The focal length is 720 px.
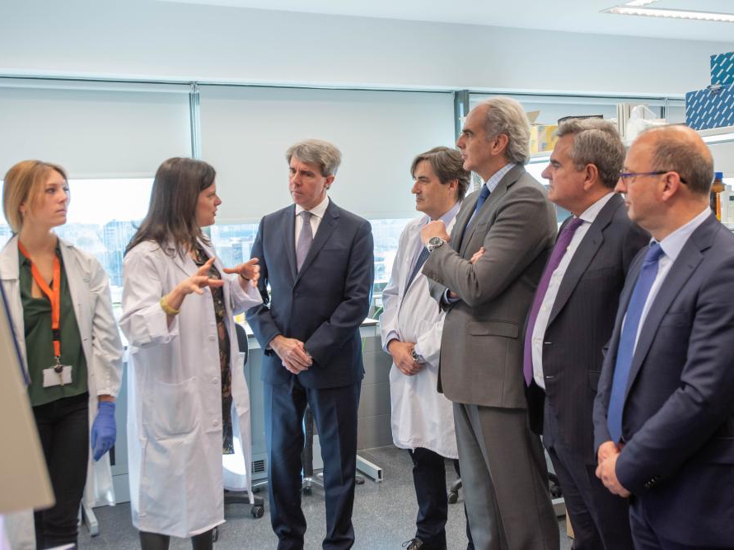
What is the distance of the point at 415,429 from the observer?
294 centimetres

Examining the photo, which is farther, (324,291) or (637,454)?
(324,291)

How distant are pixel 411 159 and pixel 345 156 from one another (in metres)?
0.52

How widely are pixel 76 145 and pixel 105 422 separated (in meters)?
2.48

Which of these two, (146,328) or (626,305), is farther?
(146,328)

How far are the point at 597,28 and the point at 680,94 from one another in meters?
1.15

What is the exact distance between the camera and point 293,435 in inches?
110

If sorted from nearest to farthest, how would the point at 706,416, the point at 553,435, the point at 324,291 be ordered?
the point at 706,416 < the point at 553,435 < the point at 324,291

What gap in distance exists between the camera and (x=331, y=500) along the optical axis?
283cm

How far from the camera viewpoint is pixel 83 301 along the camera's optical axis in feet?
7.71

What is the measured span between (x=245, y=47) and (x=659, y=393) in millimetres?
3768

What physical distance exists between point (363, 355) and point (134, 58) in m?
2.27

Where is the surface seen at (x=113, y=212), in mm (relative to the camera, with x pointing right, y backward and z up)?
(-1549, -4427, 380)

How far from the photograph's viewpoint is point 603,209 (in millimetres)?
1973

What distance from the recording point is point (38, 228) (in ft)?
7.61

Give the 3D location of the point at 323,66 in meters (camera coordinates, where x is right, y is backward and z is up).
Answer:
(-0.29, -4.86, 1.41)

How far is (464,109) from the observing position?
17.6ft

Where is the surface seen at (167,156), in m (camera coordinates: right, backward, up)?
(-1.24, -4.51, 0.74)

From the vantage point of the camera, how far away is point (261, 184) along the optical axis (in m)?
4.75

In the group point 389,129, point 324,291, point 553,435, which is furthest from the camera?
point 389,129

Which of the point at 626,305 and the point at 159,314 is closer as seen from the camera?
the point at 626,305

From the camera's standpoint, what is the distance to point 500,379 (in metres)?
2.12

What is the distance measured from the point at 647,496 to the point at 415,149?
3891 millimetres
